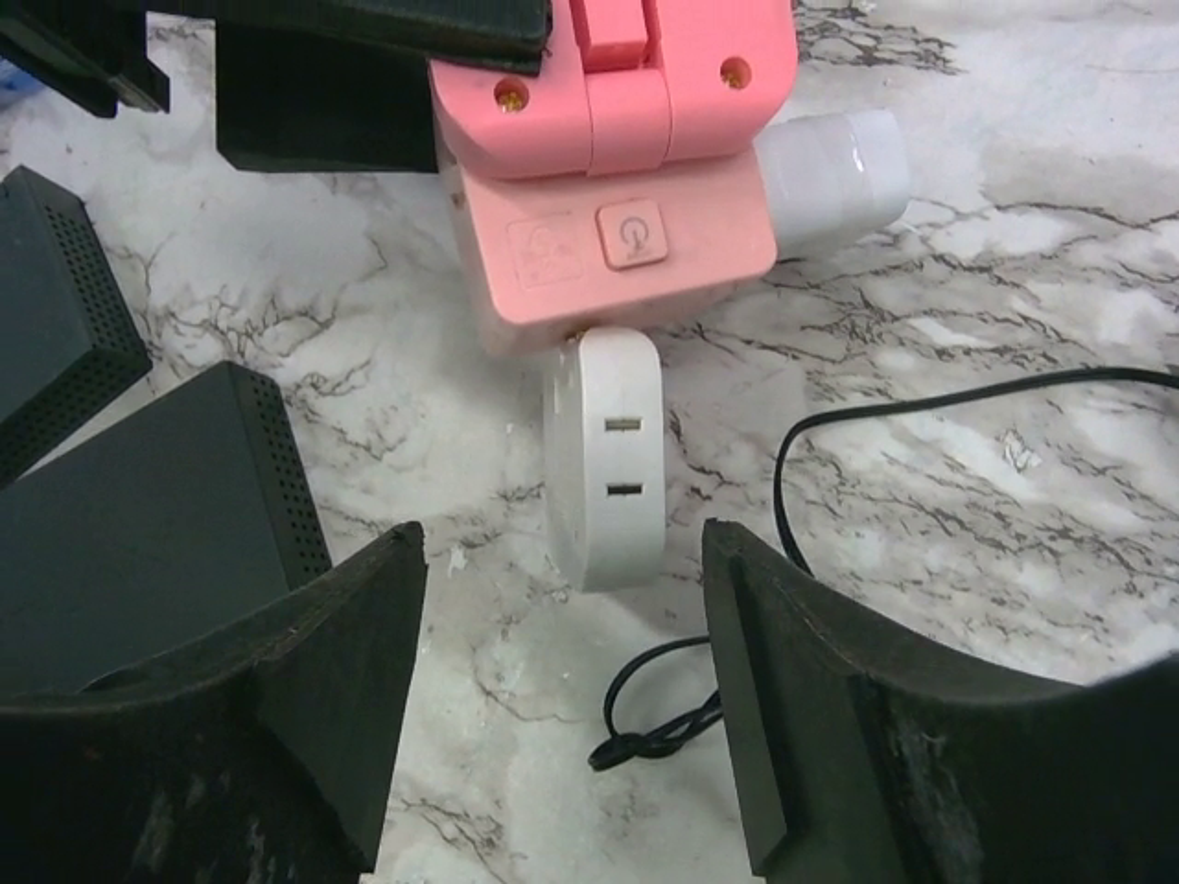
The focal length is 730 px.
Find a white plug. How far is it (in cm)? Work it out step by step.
Position in the image: (603, 378)
Edge pixels: (601, 328), (608, 588)
Span in the image = √((608 - 601)² + (588 - 328)²) = 260 px
Real span ≈ 5.3 cm
Distance = focal length · real span / span in the image = 730 · 5.3 / 260 = 14.9 cm
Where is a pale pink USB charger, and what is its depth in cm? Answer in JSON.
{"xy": [623, 185], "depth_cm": 13.5}
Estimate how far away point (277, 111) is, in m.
0.18
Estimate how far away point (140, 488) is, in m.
0.23
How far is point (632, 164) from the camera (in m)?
0.13
